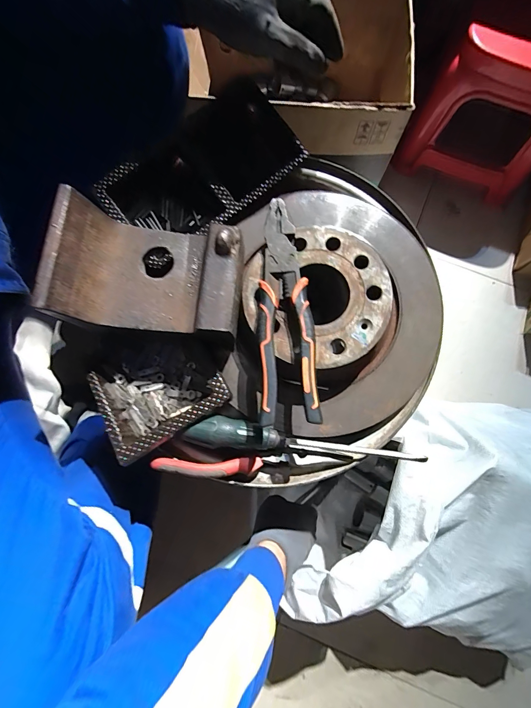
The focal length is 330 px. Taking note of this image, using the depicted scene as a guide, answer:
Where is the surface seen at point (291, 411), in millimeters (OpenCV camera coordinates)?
(28, 56, 341)

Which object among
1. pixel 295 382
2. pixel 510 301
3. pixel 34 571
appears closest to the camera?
pixel 34 571

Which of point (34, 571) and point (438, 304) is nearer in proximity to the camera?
point (34, 571)

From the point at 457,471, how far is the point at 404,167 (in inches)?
23.53

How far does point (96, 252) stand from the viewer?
11.60 inches

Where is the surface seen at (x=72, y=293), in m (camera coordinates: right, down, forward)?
(-0.157, -0.052, 0.275)

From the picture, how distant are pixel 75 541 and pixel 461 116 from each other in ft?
2.510

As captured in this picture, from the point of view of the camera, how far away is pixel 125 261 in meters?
0.313

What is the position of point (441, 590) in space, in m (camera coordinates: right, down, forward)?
(0.241, 0.317, 0.462)

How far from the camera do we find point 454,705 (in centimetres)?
60.2

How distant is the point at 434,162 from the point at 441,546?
2.257 ft

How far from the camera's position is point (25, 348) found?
45.6cm

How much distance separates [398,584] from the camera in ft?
1.347

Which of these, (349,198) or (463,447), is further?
(463,447)

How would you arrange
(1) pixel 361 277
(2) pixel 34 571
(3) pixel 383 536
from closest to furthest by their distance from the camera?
(2) pixel 34 571 → (1) pixel 361 277 → (3) pixel 383 536

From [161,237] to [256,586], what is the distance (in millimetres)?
335

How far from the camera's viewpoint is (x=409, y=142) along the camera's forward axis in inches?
23.86

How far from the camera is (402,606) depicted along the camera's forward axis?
0.477m

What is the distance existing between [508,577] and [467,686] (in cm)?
33.8

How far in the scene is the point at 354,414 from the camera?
0.334 m

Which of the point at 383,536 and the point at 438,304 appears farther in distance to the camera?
the point at 383,536

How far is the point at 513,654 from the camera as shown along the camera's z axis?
506 mm

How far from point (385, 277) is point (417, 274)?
0.191 ft
